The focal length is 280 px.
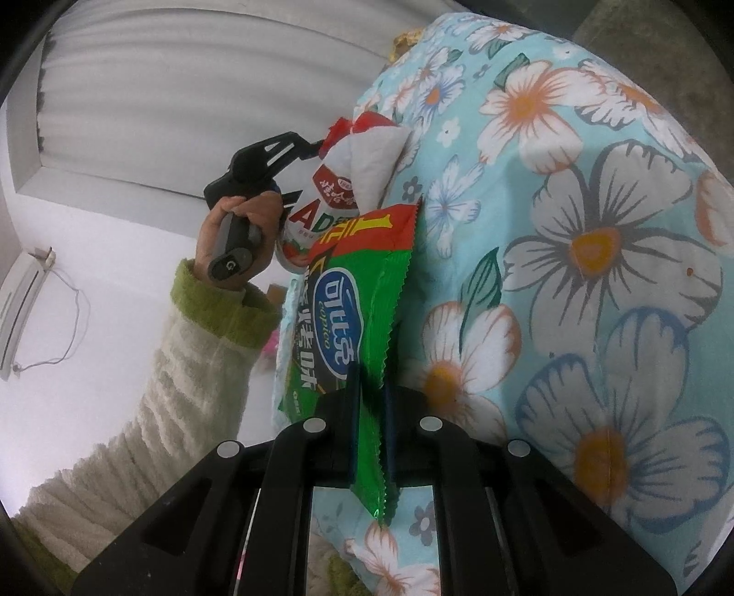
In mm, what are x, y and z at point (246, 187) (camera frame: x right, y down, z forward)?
(-138, -125, 269)

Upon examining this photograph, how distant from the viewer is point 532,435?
7.3 centimetres

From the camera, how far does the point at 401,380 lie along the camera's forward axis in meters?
0.14

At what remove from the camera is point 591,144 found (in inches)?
2.72

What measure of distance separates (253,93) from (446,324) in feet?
3.94

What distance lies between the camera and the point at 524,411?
7.9 cm

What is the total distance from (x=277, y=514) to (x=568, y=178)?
0.13 m

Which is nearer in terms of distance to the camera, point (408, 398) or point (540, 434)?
point (540, 434)

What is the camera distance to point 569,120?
77mm

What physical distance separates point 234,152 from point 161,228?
560 mm

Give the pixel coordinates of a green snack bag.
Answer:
(363, 311)

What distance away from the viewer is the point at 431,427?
75mm

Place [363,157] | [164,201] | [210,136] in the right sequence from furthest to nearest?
1. [164,201]
2. [210,136]
3. [363,157]

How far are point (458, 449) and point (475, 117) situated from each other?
17.0 cm

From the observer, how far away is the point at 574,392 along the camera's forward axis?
0.213 feet

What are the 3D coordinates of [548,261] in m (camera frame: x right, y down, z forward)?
(0.061, -0.014, 0.085)

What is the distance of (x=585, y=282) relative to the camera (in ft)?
0.23
